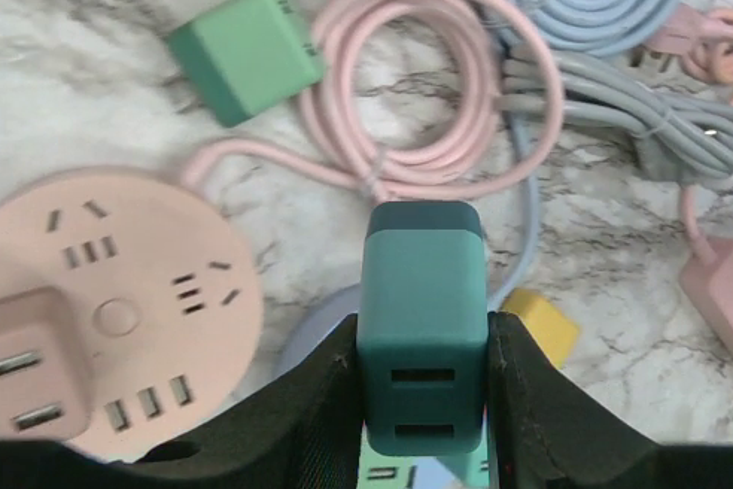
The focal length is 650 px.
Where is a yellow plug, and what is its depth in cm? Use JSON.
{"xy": [553, 331], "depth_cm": 34.4}
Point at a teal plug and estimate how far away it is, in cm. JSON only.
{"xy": [420, 316], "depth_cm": 12.5}
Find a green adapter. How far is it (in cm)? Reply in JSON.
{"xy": [246, 52], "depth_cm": 24.0}
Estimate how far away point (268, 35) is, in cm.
23.8
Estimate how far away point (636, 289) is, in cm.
40.4
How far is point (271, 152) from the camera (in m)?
0.28
